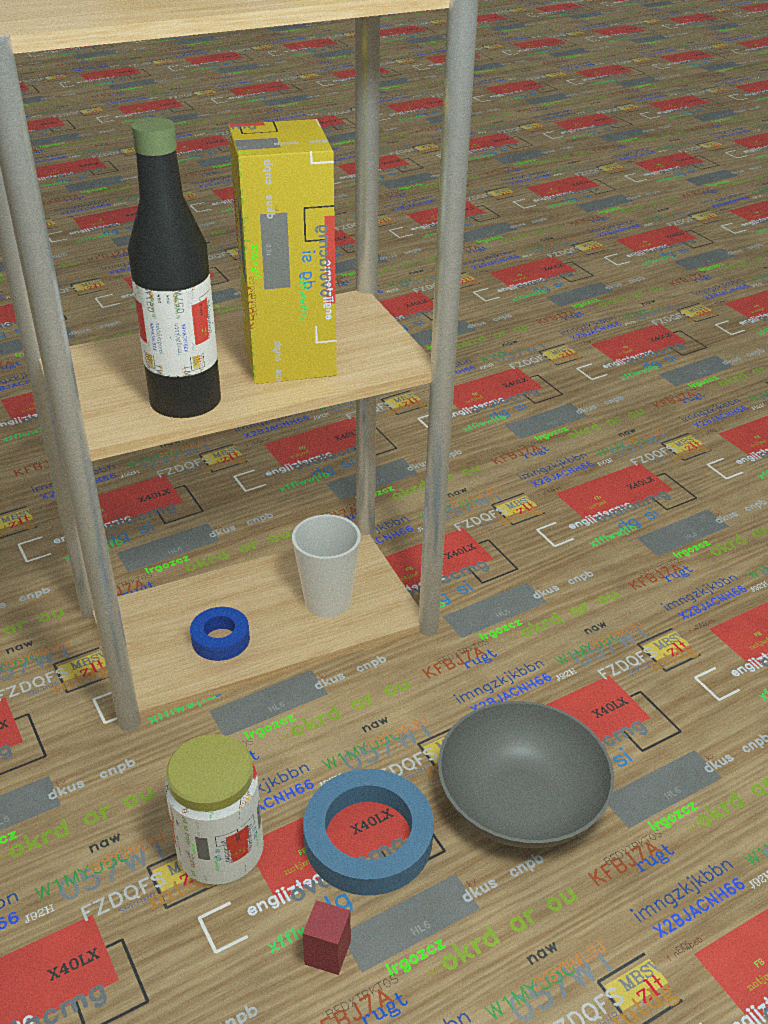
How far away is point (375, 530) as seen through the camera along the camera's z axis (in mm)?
1287

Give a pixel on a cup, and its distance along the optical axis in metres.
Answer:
(326, 573), 1.106 metres

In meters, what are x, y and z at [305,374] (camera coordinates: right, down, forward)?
(-0.068, -0.119, 0.941)

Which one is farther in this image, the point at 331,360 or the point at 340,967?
the point at 331,360

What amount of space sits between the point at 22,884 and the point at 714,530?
0.849 metres

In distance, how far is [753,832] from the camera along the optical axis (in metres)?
0.965

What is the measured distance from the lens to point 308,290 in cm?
89.2

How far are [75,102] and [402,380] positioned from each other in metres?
1.867

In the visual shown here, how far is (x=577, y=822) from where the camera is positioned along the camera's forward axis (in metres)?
0.952

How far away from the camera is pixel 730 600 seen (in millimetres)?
1201

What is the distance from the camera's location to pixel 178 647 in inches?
44.05

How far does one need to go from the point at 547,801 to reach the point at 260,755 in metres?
0.270

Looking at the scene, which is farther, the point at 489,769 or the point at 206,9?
the point at 489,769

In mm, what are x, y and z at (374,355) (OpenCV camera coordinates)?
(-9, -141, 978)

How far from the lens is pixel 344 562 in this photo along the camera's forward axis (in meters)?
1.103

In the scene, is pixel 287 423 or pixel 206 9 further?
pixel 287 423

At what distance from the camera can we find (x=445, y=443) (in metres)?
0.998

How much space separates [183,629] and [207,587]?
6.7 centimetres
